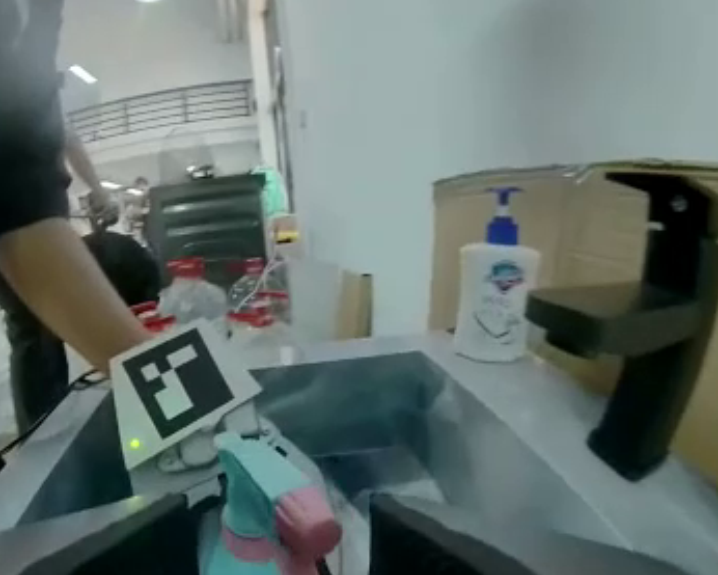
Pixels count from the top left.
Point (474, 202) lies at roughly 486 mm from the camera.
Point (268, 304) lies at roughly 888 mm from the camera.
The soap dispenser at (499, 304) lies at roughly 312 mm from the camera.
Point (530, 123) lies at roughly 377 mm from the camera.
Point (84, 281) lies at roughly 213 mm from the camera.
Point (420, 329) lies at roughly 702 mm from the camera.
A string stretched from the soap dispenser at (499, 304) to point (474, 202) would measure 229 mm.
The distance between the lens and point (247, 434) is 165 mm.
